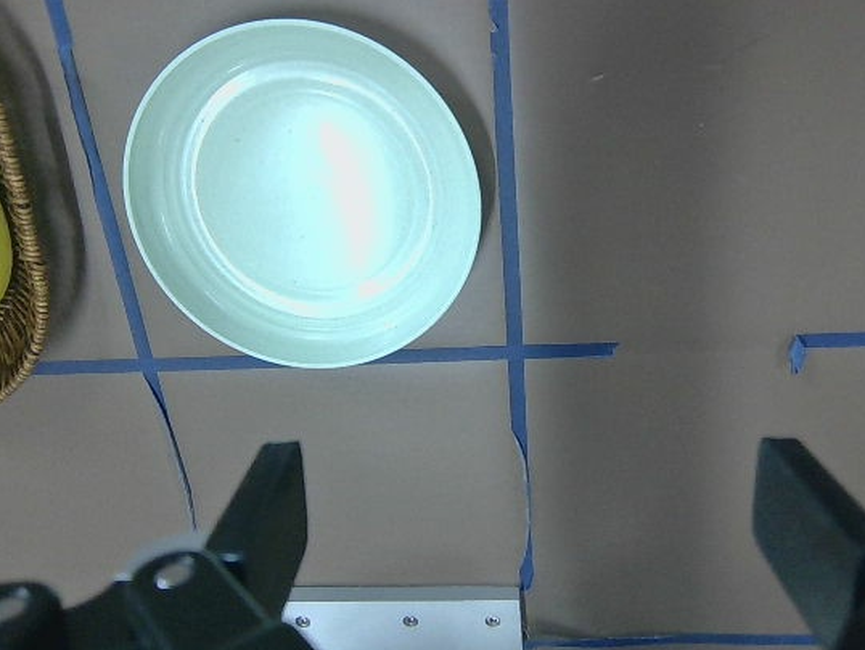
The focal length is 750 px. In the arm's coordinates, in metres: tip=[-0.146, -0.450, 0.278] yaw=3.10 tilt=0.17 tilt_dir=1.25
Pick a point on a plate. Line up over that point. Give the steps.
Plate: pixel (303, 187)
Spot straight below the gripper: (528, 161)
Offset right in the image ≈ -0.127 m
Offset up in the image ≈ -0.013 m
Image right, in the arm's axes = (cos(yaw), sin(yaw)) = (cos(3.10), sin(3.10)) = (-0.999, 0.042)
Image up, in the arm's axes = (-sin(yaw), cos(yaw)) = (-0.042, -0.999)
Move = offset right · image right + offset up · image up = -0.127 · (-0.999, 0.042) + (-0.013) · (-0.042, -0.999) = (0.127, 0.008) m
Goal = tip + move = (-0.146, -0.450) + (0.127, 0.008) = (-0.019, -0.442) m
Length of the move = √(0.127² + 0.008²) = 0.127 m
Lined up before the move (within 0.02 m)? 0.127 ≥ 0.02, so no
